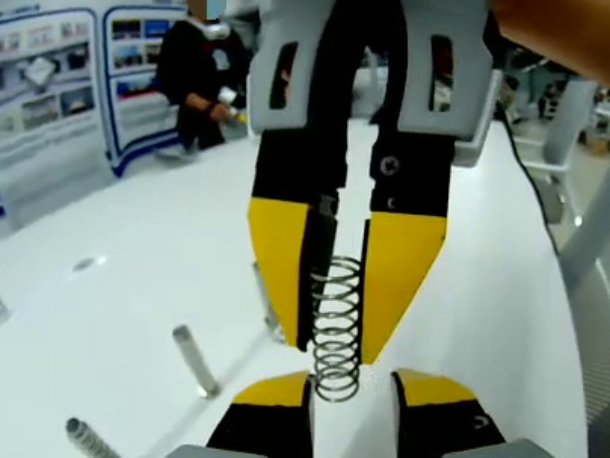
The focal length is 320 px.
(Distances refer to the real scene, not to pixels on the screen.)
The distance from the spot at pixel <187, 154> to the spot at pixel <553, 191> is 133.3 cm.
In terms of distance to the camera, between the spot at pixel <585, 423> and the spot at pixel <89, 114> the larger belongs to the spot at pixel <89, 114>.
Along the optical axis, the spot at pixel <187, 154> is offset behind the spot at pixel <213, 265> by 62.4 cm.
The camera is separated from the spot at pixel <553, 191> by 95.0 cm.
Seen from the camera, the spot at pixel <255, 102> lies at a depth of 10.0 cm.
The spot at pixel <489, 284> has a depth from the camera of 25.7 cm.
